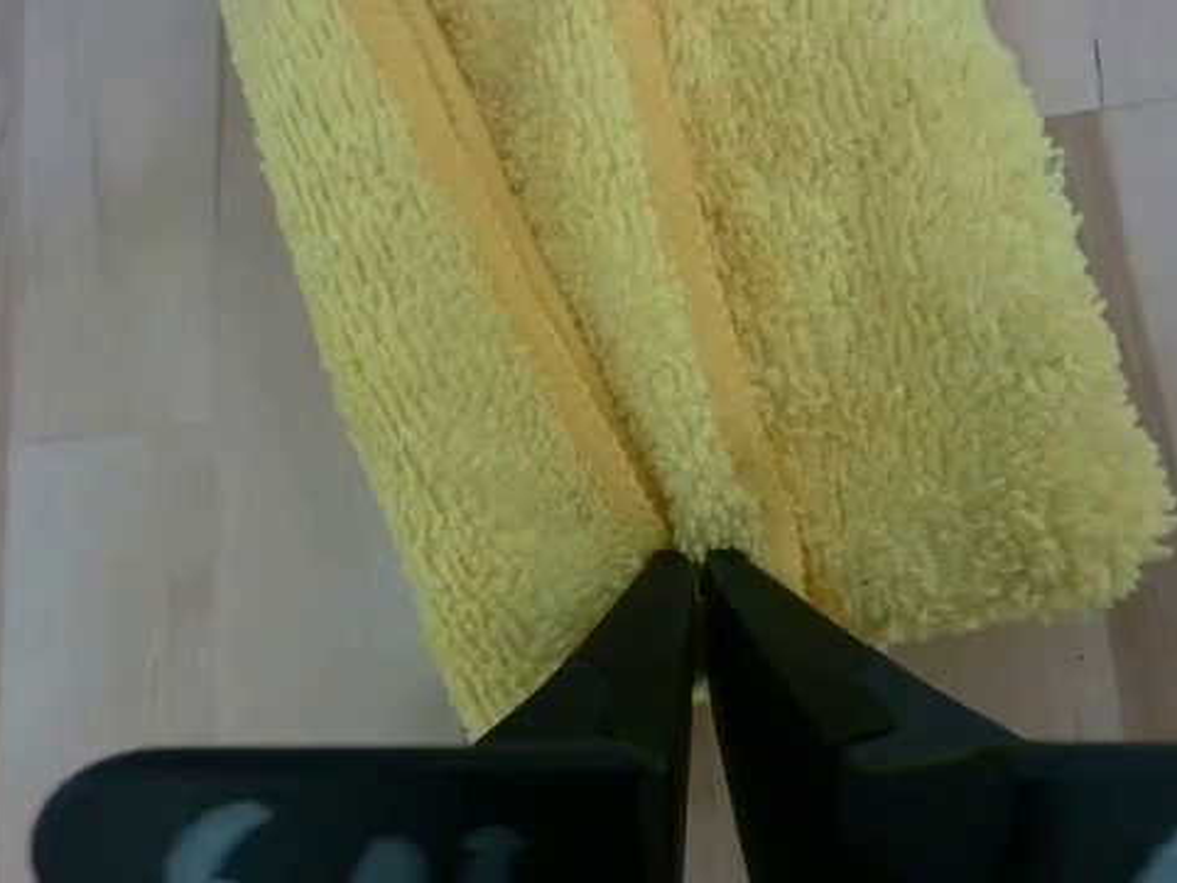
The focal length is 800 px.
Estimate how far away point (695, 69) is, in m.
0.112
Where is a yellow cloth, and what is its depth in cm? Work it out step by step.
Location: (680, 224)
Edge pixels: (328, 371), (1071, 222)
Size in pixels = √((1071 - 328)² + (371 - 222)²) = 758 px
Actual size ≈ 10.1 cm
Depth = focal length × actual size / size in pixels = 800 × 10.1 / 758 = 10.7 cm
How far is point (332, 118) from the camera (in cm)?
11.4
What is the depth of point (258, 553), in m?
0.126
